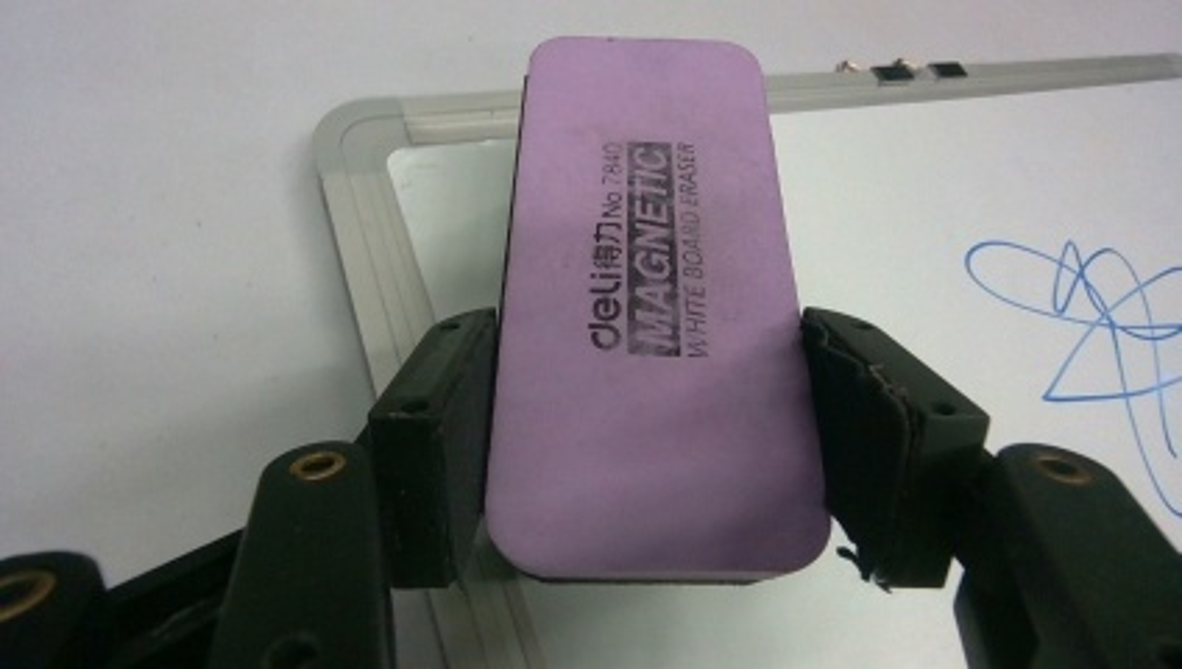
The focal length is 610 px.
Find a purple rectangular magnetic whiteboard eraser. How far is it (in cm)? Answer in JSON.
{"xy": [659, 480], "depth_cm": 8.5}
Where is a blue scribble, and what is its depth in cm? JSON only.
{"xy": [1085, 302], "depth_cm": 21.1}
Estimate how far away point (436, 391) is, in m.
0.074
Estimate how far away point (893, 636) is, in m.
0.137
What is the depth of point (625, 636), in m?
0.123
